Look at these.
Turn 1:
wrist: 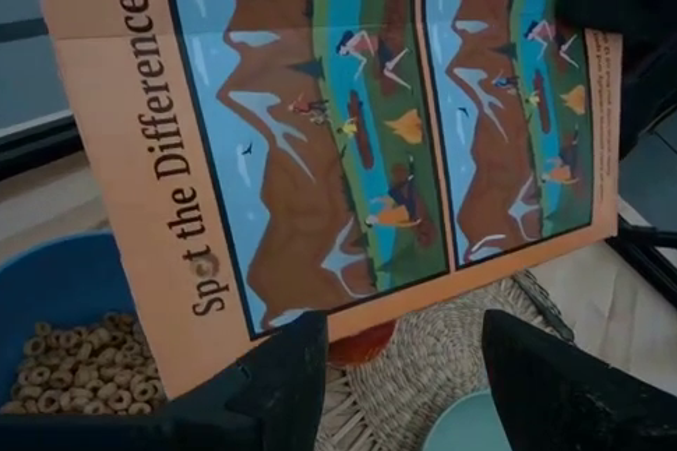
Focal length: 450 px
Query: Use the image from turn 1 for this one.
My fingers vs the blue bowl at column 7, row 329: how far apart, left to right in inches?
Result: 8.2 inches left
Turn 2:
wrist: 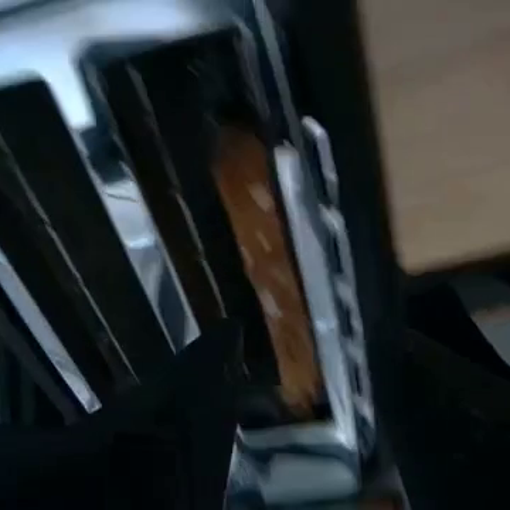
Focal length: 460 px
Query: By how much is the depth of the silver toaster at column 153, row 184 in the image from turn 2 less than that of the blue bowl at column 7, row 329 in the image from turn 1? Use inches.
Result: 4.7 inches
